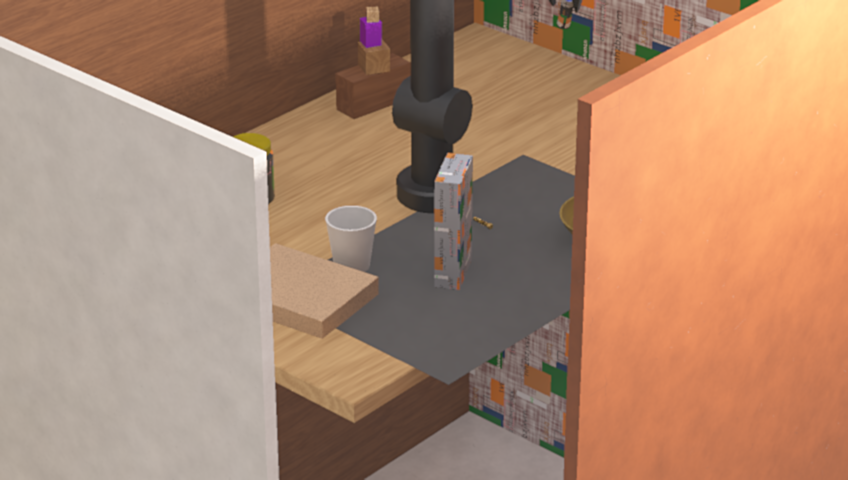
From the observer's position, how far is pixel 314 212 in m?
3.418

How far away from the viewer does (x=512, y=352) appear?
4.279 m

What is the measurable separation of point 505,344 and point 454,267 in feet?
0.537

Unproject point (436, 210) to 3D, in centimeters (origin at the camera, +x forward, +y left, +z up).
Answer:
(316.5, -1.7, 4.1)

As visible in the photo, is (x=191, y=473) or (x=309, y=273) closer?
(x=191, y=473)

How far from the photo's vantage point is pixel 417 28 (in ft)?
10.797

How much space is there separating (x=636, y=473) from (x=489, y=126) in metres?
0.978

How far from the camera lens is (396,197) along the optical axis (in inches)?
136.15

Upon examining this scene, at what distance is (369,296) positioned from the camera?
3.189m

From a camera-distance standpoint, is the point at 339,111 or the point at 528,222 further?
the point at 339,111

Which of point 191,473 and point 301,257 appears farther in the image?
point 301,257

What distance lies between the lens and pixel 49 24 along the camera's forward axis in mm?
3246

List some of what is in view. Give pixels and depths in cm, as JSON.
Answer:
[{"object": "box", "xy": [453, 221], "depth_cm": 316.7}, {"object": "block", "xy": [369, 88], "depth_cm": 368.0}]

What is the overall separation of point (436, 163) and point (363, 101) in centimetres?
33.0

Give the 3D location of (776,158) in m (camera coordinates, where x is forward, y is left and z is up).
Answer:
(2.825, -0.439, 0.101)

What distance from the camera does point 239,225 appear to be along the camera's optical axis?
2702 mm

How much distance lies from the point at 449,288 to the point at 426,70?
0.332m

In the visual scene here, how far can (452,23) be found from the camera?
10.823ft
